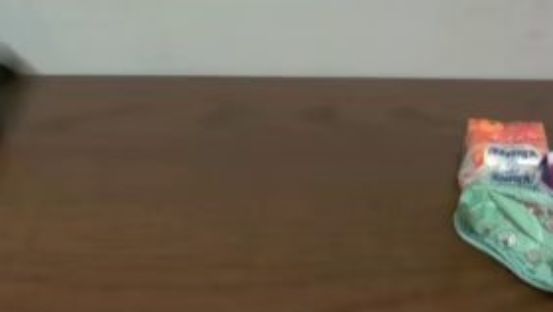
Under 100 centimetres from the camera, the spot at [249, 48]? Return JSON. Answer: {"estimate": true}
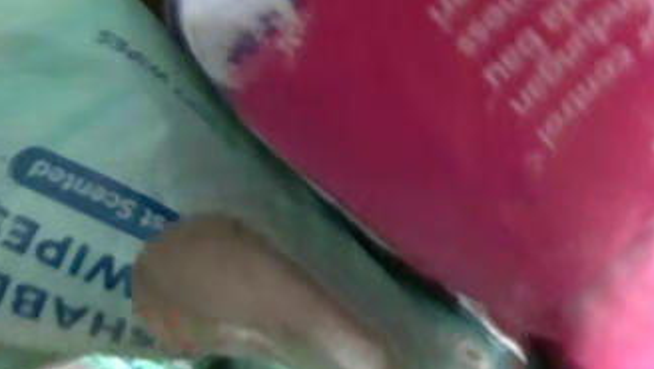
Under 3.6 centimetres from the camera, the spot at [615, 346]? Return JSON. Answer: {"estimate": false}
